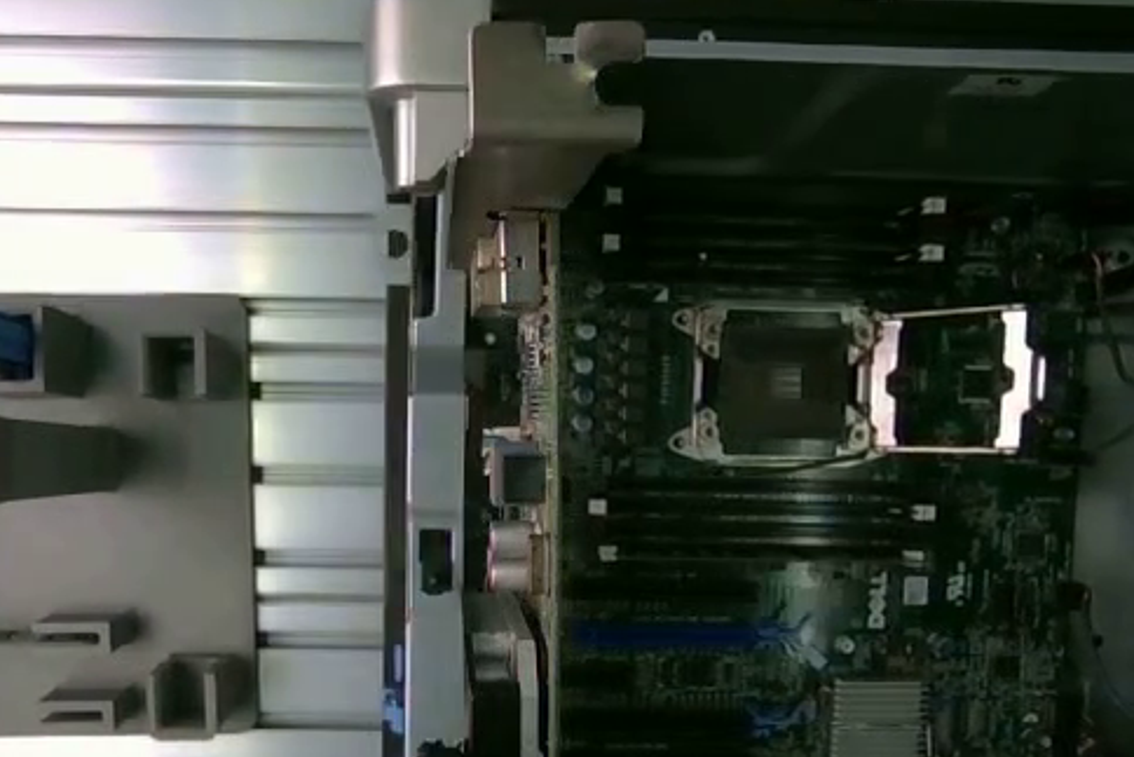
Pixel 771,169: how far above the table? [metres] Its height is 0.020 meters.
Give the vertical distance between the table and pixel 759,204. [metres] It's 0.016 meters up.
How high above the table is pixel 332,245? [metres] It's 0.000 meters up.
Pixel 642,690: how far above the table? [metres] Its height is 0.015 meters.
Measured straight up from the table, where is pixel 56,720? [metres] Its height is 0.024 meters.
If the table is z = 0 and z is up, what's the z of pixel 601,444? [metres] Its height is 0.016 meters.
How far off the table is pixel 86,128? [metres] Its height is 0.000 meters.
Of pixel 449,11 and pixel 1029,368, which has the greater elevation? Pixel 449,11 is higher.
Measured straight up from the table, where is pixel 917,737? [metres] It's 0.019 meters up.
